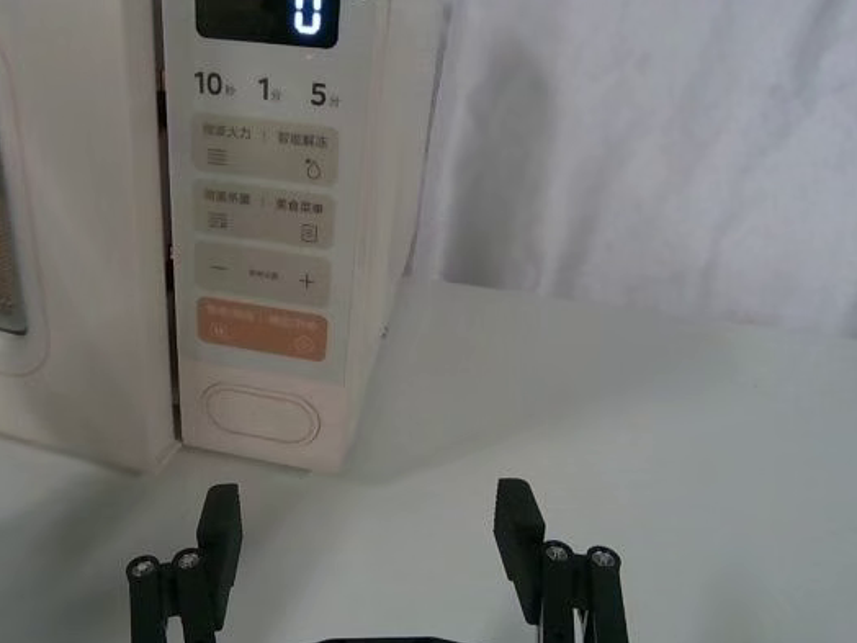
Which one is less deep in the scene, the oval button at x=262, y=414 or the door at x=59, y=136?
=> door
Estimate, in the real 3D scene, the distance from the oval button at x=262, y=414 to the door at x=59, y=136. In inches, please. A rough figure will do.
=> 6
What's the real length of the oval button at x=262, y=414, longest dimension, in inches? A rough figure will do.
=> 2
